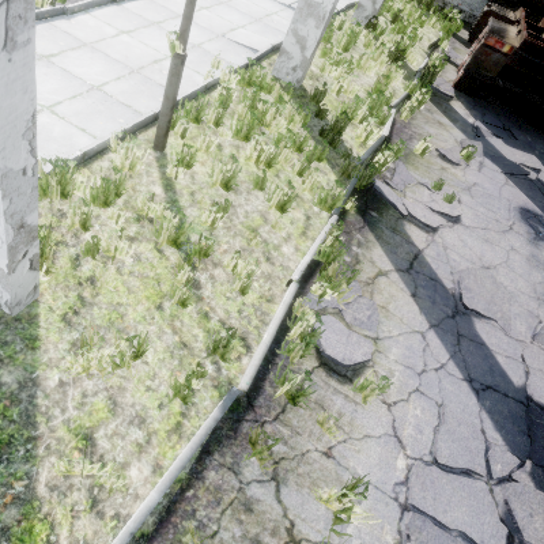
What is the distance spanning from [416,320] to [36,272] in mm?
4107

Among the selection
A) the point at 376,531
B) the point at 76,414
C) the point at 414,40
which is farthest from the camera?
the point at 414,40

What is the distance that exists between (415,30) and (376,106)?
233 inches

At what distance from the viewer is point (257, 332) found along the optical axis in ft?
14.2

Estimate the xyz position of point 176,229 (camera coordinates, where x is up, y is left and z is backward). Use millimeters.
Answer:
(494, 1106, -4816)

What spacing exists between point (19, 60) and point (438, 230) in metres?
6.05

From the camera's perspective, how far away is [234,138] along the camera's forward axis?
648cm

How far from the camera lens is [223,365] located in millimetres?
3946

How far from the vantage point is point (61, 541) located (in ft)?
8.79

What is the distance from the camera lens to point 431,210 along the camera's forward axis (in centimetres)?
714

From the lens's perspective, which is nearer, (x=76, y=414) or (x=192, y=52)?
(x=76, y=414)

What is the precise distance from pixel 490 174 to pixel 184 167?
6.19m

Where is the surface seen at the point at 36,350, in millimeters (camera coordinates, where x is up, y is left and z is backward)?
(-635, 1928, -3346)

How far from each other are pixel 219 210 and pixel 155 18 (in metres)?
5.93

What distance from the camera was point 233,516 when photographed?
10.5ft

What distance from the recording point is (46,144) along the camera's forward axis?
194 inches

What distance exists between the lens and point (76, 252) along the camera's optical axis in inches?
161

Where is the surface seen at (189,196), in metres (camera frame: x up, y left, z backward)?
(0.94, 1.04, -5.27)

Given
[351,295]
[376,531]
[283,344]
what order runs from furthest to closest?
1. [351,295]
2. [283,344]
3. [376,531]

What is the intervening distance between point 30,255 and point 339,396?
2979 millimetres

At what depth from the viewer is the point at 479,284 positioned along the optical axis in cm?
614

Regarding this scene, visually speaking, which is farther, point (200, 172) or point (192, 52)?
point (192, 52)

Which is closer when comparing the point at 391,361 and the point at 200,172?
the point at 391,361
